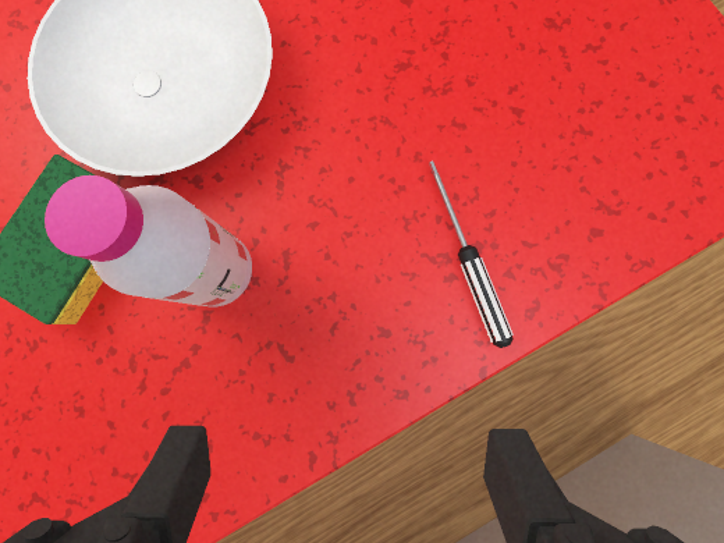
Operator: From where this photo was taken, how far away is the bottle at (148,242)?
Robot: ~0.180m
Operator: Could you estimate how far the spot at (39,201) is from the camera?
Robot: ~0.282m
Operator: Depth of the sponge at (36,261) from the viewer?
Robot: ~0.278m
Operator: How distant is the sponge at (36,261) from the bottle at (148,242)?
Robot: ~0.153m
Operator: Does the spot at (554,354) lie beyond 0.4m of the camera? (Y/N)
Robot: Y
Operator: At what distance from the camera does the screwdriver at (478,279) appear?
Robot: ~0.296m
